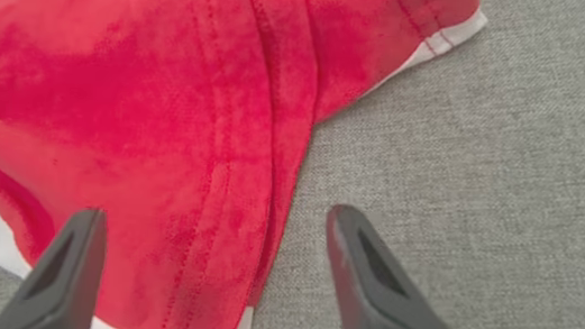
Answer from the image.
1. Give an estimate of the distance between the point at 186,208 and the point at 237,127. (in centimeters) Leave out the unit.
2.9
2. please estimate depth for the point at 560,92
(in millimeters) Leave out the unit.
164
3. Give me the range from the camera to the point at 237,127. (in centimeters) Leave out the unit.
16.9
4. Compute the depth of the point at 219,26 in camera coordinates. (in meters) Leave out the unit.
0.165
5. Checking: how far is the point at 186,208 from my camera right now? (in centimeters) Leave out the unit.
16.0
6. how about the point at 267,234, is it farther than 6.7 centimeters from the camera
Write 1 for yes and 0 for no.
1
